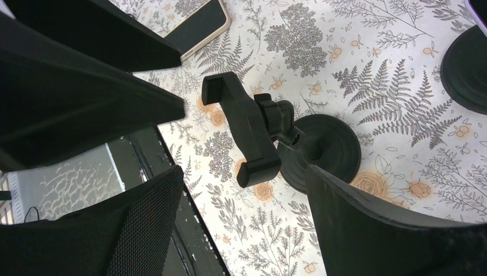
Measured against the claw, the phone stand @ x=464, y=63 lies right.
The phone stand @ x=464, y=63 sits 0.28 metres from the camera.
